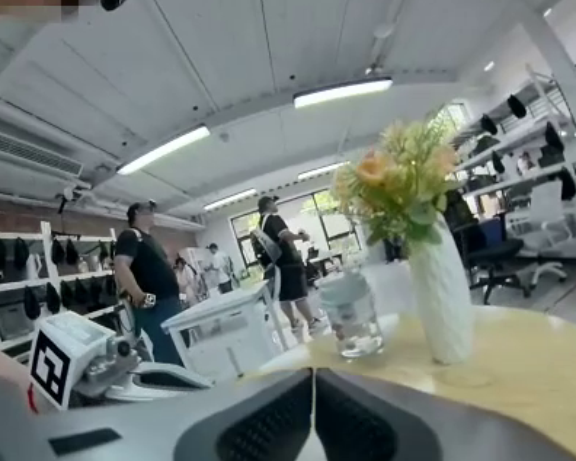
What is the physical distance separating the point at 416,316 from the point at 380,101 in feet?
12.30

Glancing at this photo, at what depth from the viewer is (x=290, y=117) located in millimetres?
3139

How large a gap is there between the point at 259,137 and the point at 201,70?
5.214 feet

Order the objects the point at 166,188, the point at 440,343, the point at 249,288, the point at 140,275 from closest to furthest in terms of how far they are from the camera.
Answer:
the point at 440,343
the point at 140,275
the point at 249,288
the point at 166,188

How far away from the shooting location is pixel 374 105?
3230mm

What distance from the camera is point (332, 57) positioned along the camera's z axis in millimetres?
2149

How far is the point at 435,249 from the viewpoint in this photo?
213 millimetres

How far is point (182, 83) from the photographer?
2003mm

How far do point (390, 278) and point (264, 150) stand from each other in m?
3.25

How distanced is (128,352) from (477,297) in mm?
2515

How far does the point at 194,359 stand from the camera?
121.6cm

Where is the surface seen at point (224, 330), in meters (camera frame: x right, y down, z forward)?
(-0.454, 0.680, 1.404)

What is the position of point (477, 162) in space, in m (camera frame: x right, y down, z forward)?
(2.459, -1.003, 2.238)

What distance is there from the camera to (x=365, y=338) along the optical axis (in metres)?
0.32

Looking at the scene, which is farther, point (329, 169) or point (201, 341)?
point (329, 169)

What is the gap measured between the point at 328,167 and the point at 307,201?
855 mm

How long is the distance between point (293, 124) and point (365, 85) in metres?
1.38

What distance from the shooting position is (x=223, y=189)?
4.49 m

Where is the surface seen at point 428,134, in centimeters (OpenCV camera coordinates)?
(13.2, -9.8, 18.0)

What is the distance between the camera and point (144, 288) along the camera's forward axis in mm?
1333

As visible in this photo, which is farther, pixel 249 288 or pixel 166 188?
pixel 166 188

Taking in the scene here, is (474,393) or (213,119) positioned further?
(213,119)

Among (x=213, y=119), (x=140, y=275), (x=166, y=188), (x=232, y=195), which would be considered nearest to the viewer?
(x=140, y=275)
